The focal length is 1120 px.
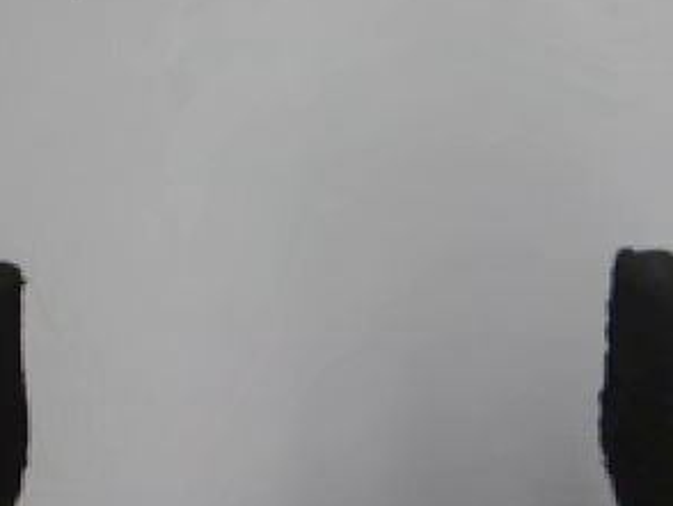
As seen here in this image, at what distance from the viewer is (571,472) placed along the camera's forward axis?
36.2cm

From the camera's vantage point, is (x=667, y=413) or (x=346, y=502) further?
(x=346, y=502)

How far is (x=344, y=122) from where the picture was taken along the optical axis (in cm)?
42.7

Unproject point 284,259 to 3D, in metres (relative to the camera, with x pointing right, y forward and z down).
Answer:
(-0.018, 0.400, 0.002)

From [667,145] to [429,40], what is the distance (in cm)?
10.1

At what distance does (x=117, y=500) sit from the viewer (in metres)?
0.361

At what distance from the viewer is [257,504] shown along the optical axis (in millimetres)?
359

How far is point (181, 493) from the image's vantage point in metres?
0.361

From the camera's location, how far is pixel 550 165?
416 mm

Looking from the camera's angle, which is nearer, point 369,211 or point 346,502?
point 346,502

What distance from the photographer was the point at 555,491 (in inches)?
14.16

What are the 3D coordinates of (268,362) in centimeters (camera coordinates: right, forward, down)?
(-2.2, 38.1, 3.6)

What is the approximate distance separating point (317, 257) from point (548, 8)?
0.486 feet

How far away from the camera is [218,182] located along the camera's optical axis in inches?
16.34

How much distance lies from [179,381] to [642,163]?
0.184m

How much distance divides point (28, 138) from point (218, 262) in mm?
93

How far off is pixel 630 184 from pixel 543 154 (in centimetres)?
3.3

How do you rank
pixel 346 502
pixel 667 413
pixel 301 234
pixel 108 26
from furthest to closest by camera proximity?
1. pixel 108 26
2. pixel 301 234
3. pixel 346 502
4. pixel 667 413

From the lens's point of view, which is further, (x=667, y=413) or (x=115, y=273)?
(x=115, y=273)

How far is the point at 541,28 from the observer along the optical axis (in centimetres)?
44.7

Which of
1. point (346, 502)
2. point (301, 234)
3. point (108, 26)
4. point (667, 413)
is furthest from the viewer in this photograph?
point (108, 26)

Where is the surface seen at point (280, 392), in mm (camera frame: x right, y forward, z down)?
(-18, 376, 45)

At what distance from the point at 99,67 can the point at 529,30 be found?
174mm
